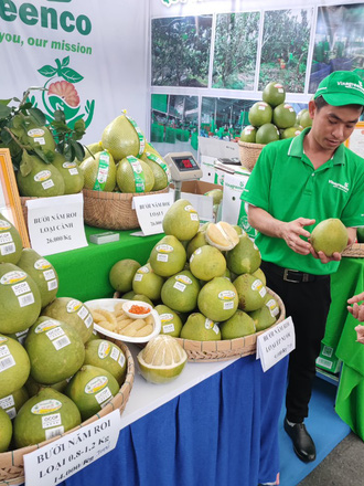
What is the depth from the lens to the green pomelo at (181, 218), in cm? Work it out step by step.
Opposite edges: (181, 199), (181, 242)
Real size parallel to the image plane ~ 17.4 cm
Size in the image = 242 - 199 = 43 px
Focal length ~ 410 px
Distance = focal length * real size / size in the image = 410 * 17.4 / 43 = 165.9 cm
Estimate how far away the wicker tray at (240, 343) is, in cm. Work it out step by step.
Opposite edges: (188, 361), (284, 307)
Real size parallel to the image plane ~ 38.4 cm
Size in the image = sqrt((284 - 188)**2 + (361 - 307)**2) = 110 px
Distance = focal length * real size / size in the image = 410 * 38.4 / 110 = 143.1 cm
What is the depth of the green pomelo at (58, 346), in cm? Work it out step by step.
Opposite edges: (50, 317), (50, 385)
Real size parallel to the image plane ~ 16.7 cm
Size in the image = 385 - 317 = 68 px
Distance = focal length * real size / size in the image = 410 * 16.7 / 68 = 100.7 cm
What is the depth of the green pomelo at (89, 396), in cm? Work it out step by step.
Opposite edges: (80, 416), (117, 381)
Real size parallel to the image plane ~ 13.0 cm
Size in the image = sqrt((117 - 80)**2 + (416 - 381)**2) = 51 px
Distance = focal length * real size / size in the image = 410 * 13.0 / 51 = 104.5 cm
